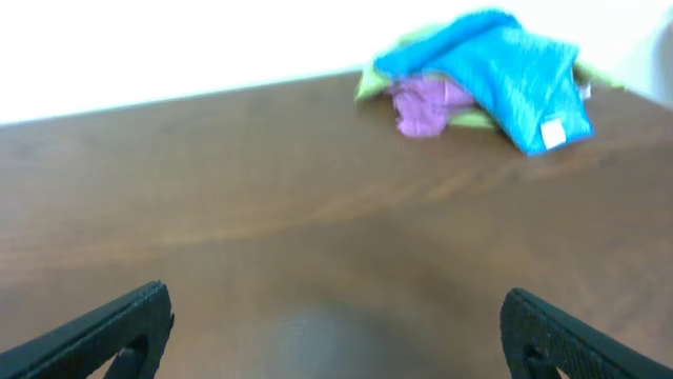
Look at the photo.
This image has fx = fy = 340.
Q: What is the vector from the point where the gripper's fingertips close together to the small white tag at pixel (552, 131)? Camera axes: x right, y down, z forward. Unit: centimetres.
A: (25.3, -10.0, 29.6)
